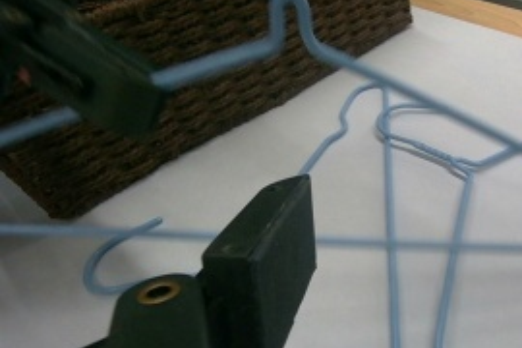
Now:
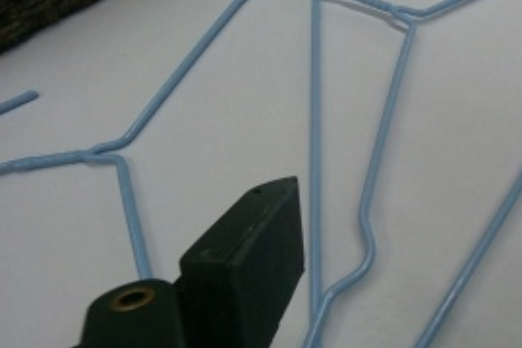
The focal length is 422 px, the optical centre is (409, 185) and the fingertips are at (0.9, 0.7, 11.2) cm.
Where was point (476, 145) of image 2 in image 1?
out of view
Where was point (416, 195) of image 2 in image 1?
[481, 329]
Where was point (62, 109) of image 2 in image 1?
[180, 233]
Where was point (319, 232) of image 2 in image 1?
out of view
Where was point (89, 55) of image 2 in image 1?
[202, 186]
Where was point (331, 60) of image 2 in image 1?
[402, 202]
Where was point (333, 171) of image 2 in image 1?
[409, 303]
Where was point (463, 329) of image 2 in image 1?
out of view
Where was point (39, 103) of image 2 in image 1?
[162, 228]
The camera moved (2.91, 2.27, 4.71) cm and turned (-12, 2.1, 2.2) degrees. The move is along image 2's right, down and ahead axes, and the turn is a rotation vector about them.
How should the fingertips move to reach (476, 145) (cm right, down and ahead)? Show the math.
Match in image 1: out of view, so can't triangulate
Depth ≈ 20.4 cm
Right of the camera = (x - centre x) * depth / focal length = (476 - 409) * 20.4 / 422 = 3.2 cm
Down from the camera = (y - centre y) * depth / focal length = (145 - 185) * 20.4 / 422 = -1.9 cm
From the fingertips = (right, down, depth) - fingertips = (3.2, -1.9, 20.4) - (0.9, 0.7, 11.2) = (2.3, -2.6, 9.2) cm
Between the fingers? no
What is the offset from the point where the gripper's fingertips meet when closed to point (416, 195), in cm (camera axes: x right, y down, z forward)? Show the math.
Match in image 1: (481, 329)
Lens distortion: small
Corrected for the turn = (481, 329) rotated by (12, -2.1, -2.2) degrees = (466, 233)
Disparity in x = 466 - 416 = 50 px
Pixels from centre = 466 - 409 = 57 px
Depth = (focal length * move right - pixels from centre * move ahead) / disparity = (422 * 2.91 - 57 * 4.71) / 50 = (1228.02 - 268.47) / 50 = 959.55 / 50 = 19.2 cm
Right of the camera = (x - centre x) * depth / focal length = (416 - 409) * 19.2 / 422 = 0.3 cm
Down from the camera = (y - centre y) * depth / focal length = (195 - 185) * 19.2 / 422 = 0.5 cm
From the fingertips = (right, down, depth) - fingertips = (0.3, 0.5, 19.2) - (0.9, 0.7, 11.2) = (-0.6, -0.2, 8.0) cm
Between the fingers? no
